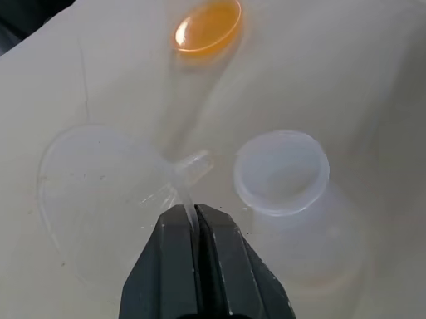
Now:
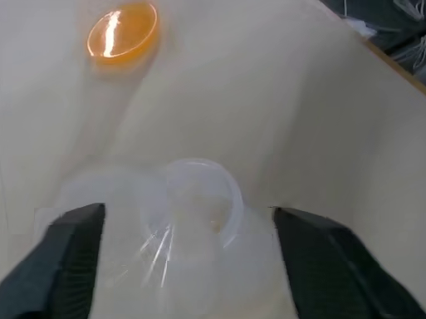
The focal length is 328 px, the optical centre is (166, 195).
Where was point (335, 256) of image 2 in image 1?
on the gripper
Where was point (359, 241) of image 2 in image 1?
on the gripper
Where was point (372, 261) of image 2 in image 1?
on the gripper
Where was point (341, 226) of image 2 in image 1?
on the gripper
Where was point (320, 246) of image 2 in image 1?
on the gripper
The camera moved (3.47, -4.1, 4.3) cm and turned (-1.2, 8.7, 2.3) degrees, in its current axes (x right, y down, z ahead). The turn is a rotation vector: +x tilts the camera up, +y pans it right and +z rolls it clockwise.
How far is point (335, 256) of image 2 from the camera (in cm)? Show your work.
Match in image 1: it moves with the camera, so can't triangulate
Depth ≈ 6.9 cm
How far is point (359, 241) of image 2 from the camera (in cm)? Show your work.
Match in image 1: it moves with the camera, so can't triangulate
Depth ≈ 7.2 cm
